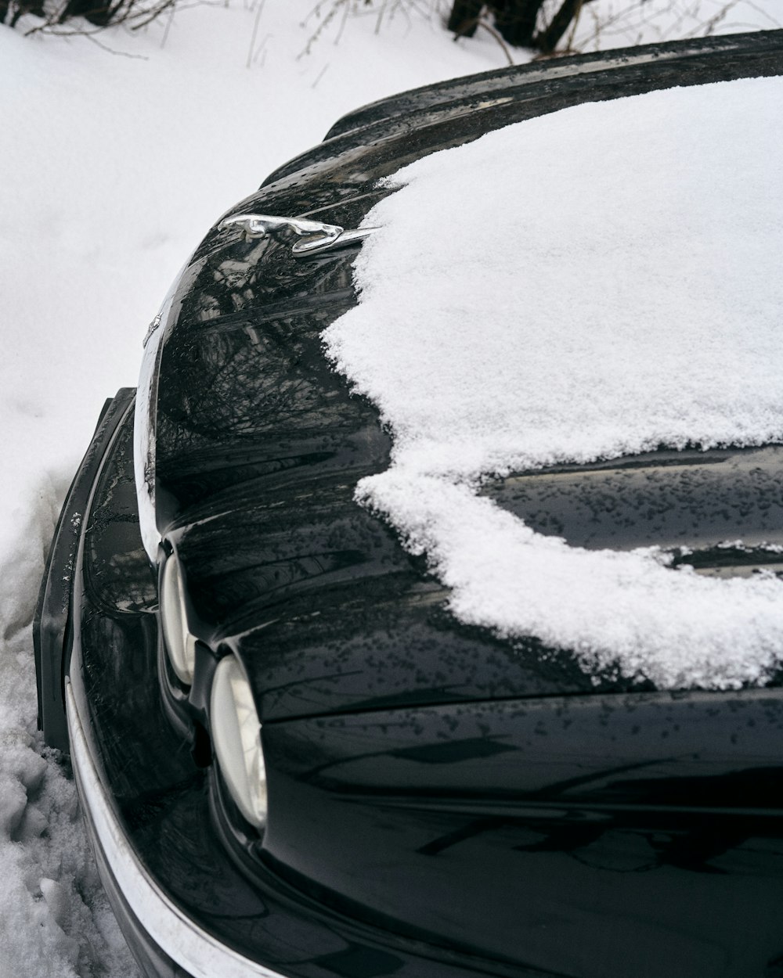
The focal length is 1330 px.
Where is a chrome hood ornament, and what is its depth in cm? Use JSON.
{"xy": [298, 228], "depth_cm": 167.5}
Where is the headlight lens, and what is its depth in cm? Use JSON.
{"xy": [238, 739], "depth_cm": 123.7}
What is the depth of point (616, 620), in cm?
118.3
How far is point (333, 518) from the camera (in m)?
1.296
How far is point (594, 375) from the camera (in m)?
1.373
